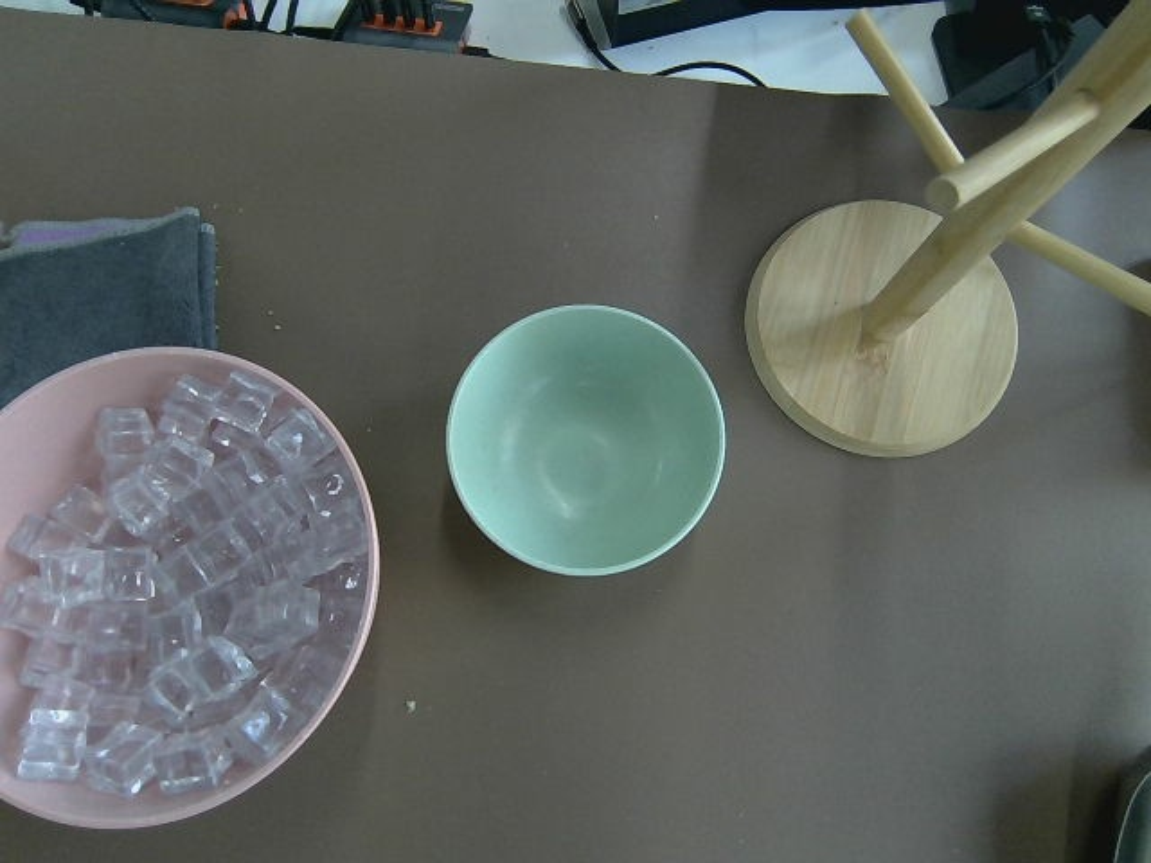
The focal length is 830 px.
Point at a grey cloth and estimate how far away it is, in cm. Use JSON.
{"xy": [90, 288], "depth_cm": 47.1}
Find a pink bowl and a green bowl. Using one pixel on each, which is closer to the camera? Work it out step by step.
Pink bowl: pixel (45, 427), depth ≈ 38.2 cm
Green bowl: pixel (585, 418), depth ≈ 44.6 cm
Depths: 38.2 < 44.6
Closer: pink bowl
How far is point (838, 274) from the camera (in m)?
0.47
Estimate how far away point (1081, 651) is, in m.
0.43
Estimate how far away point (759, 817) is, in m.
0.41
